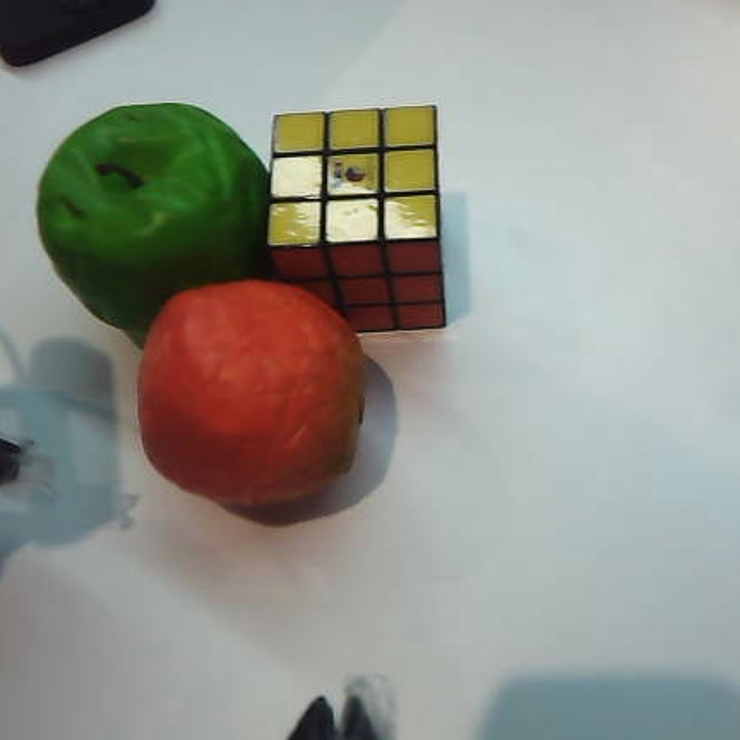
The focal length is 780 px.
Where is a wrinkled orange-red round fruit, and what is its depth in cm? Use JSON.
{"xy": [250, 391], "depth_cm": 21.4}
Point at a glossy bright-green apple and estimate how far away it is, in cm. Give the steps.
Pixel: (148, 209)
Opposite edges: (51, 263), (258, 156)
Apparent span = sqrt((258 - 51)^2 + (263 - 156)^2) = 233 px
True span ≈ 7.6 cm
Distance from the camera = focal length * true span / apparent span = 780 * 7.6 / 233 = 25.4 cm
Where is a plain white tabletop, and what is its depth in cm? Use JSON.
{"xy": [644, 446], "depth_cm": 27.6}
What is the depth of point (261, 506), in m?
0.277
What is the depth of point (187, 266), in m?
0.250
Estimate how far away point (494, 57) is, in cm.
35.4
